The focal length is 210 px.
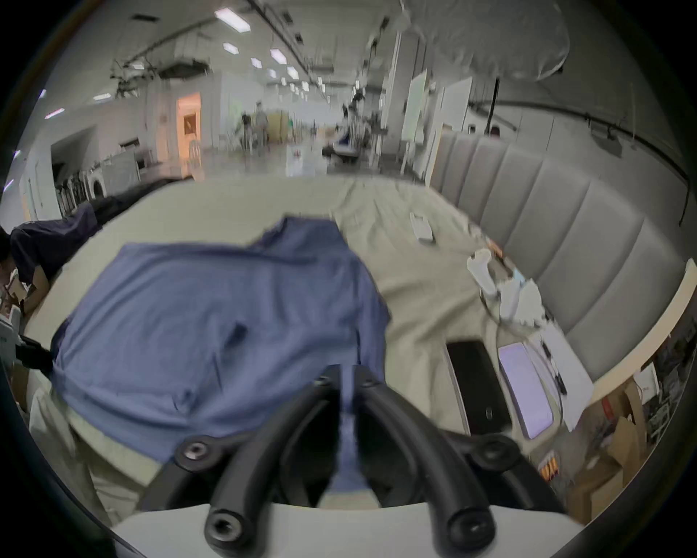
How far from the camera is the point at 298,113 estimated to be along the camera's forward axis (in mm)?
5077

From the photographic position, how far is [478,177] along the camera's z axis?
598 mm

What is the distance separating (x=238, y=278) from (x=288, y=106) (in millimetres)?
7296

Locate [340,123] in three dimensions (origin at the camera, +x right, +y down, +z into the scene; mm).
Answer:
(-159, -2908, 3149)

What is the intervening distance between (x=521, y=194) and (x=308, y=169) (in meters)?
3.386

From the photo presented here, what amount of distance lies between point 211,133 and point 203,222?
7.281 meters

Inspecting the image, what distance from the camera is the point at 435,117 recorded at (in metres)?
2.469

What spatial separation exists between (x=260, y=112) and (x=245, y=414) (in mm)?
7436

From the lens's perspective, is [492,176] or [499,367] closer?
[499,367]

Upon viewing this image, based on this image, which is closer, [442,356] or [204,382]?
[204,382]

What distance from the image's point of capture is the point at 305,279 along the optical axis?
1.143ft

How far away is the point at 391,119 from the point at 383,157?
1.132 meters

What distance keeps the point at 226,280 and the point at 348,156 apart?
3861mm

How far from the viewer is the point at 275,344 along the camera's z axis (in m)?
0.250

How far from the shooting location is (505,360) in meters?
0.254

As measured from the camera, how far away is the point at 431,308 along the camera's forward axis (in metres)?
0.330

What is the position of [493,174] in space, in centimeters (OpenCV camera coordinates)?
(48.6, -34.9, 52.0)

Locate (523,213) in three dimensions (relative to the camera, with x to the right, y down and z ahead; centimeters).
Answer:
(49.6, -18.7, 42.8)

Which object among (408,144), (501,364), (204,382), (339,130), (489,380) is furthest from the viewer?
(408,144)

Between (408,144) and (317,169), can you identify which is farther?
(408,144)

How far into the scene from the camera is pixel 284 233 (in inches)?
16.56

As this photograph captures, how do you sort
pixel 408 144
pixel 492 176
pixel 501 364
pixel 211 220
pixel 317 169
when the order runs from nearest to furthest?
pixel 501 364
pixel 211 220
pixel 492 176
pixel 317 169
pixel 408 144

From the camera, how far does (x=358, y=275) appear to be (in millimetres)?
358
